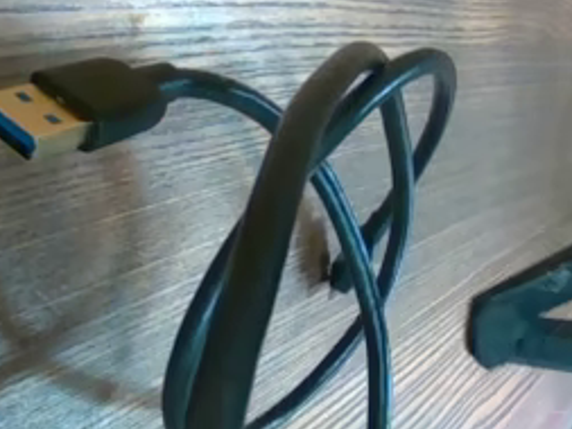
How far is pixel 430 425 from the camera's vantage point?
39.1cm

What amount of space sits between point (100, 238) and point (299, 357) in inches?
4.37

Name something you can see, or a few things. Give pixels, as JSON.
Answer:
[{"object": "cables", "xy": [301, 220]}]

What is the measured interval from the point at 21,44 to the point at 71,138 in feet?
0.098

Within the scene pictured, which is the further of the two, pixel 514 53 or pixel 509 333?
pixel 514 53

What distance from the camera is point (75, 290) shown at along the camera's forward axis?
159mm

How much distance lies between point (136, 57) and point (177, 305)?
66mm

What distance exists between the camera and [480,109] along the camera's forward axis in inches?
14.05

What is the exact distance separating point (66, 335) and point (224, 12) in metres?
0.089

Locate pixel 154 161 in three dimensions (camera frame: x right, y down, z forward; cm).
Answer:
(-3.2, -1.3, 17.3)

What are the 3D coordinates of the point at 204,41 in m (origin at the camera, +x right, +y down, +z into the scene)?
(-0.020, -0.042, 0.180)

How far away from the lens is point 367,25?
0.815ft

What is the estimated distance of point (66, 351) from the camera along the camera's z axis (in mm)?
159

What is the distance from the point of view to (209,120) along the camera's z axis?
18.8 cm

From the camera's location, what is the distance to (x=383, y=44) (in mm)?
261

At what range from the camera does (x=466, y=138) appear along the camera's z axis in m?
0.350

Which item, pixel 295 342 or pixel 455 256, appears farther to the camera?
pixel 455 256

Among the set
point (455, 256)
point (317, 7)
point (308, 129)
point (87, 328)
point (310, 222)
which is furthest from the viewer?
point (455, 256)
